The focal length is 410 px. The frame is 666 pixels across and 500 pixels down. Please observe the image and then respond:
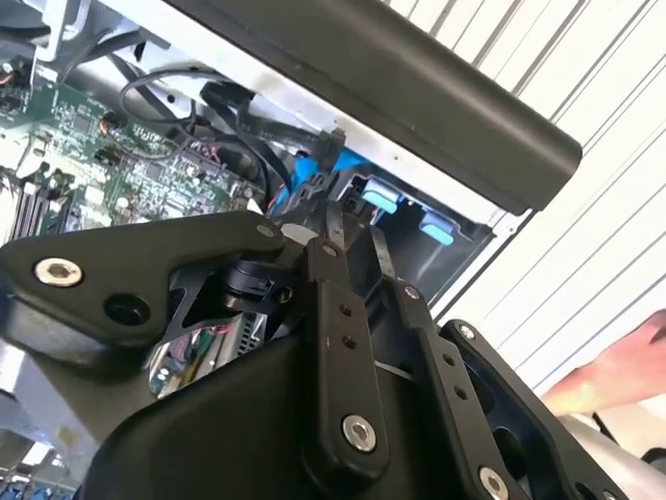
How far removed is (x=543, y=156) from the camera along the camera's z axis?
16.5cm

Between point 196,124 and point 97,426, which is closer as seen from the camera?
point 97,426

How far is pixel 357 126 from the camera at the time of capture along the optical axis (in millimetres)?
158

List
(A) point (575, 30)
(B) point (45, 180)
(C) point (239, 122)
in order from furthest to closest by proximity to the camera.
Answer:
(B) point (45, 180), (A) point (575, 30), (C) point (239, 122)

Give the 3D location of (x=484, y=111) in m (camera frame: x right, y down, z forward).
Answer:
(0.059, -0.052, 0.157)

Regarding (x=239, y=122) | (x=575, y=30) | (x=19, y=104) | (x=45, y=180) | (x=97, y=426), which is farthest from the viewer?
(x=45, y=180)

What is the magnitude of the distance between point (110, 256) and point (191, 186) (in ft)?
0.875

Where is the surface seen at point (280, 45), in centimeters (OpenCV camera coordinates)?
(-1.8, -7.1, 14.4)

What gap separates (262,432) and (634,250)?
1.374ft

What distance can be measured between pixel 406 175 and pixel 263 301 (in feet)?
0.278

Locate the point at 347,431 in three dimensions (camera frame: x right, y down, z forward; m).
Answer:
(0.002, 0.029, 0.065)

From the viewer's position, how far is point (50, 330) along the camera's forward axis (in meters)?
0.064

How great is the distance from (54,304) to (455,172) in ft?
0.474

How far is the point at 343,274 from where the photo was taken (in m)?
0.116

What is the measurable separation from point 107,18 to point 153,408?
19.7cm

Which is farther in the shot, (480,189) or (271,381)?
(480,189)

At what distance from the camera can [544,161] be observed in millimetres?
165

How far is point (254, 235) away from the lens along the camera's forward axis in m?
0.113

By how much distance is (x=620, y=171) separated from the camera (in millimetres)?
331

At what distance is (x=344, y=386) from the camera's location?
74 millimetres

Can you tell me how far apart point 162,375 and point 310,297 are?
37.8cm

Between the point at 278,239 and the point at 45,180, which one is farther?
the point at 45,180

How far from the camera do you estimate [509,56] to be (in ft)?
0.945
